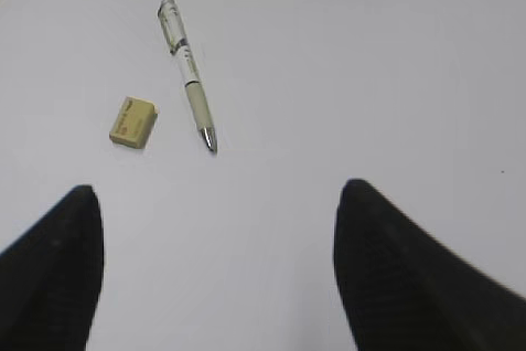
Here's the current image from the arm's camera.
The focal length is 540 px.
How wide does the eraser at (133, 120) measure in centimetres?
2.5cm
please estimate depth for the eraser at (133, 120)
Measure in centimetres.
37.0cm
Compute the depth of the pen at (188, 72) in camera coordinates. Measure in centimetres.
39.5cm
